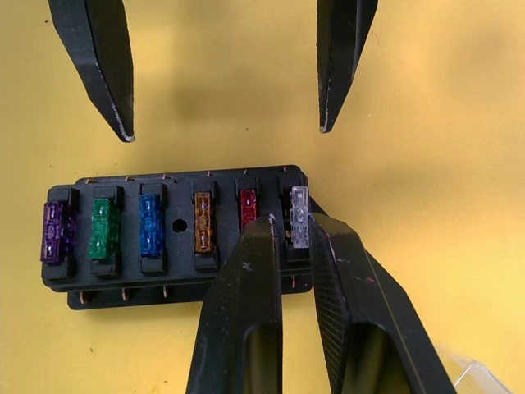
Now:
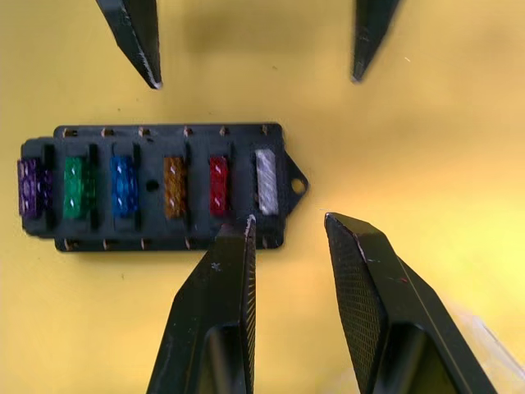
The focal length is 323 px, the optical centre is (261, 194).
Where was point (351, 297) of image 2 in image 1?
on the gripper
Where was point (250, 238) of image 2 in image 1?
on the gripper
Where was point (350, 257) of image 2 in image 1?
on the gripper
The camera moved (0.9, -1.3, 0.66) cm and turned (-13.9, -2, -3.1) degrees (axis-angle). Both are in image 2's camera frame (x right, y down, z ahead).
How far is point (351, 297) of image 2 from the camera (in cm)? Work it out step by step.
Same point in image 1: it moves with the camera, so can't triangulate
Depth ~ 7.6 cm
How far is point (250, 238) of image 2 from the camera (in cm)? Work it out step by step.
Same point in image 1: it moves with the camera, so can't triangulate
Depth ~ 8.0 cm
